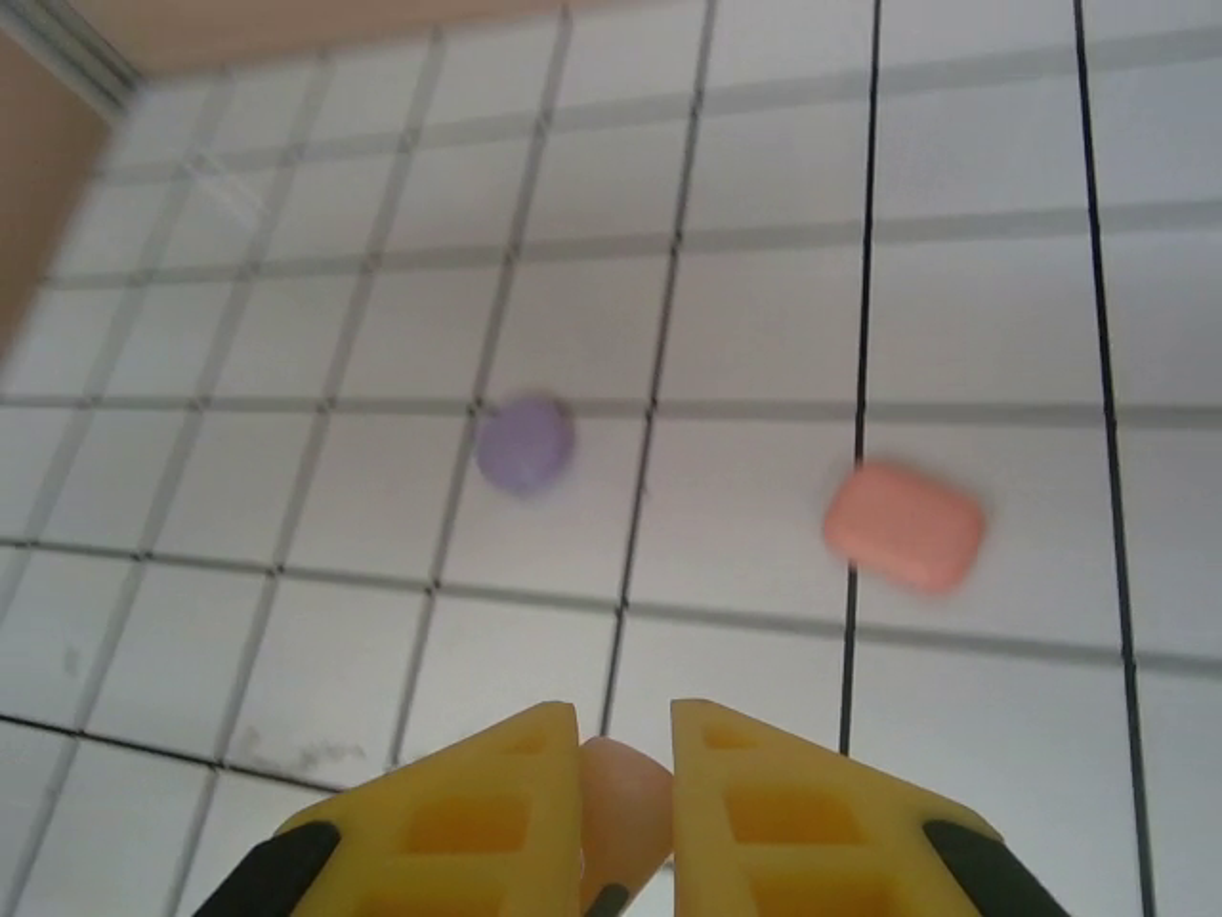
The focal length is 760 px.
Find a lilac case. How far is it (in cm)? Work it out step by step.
Pixel: (526, 440)
Edges: (525, 394), (525, 497)
Apparent size = 497 - 394 = 103 px
True size ≈ 5.3 cm
Distance = focal length * true size / apparent size = 760 * 5.3 / 103 = 39.1 cm
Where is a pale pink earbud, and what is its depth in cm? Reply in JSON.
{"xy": [621, 799], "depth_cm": 9.3}
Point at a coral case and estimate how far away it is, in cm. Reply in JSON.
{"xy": [907, 530], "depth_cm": 30.0}
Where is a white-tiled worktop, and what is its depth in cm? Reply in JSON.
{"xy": [993, 230], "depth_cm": 35.9}
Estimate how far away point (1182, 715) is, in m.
0.267
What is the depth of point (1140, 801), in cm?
26.2
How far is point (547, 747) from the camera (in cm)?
7.8
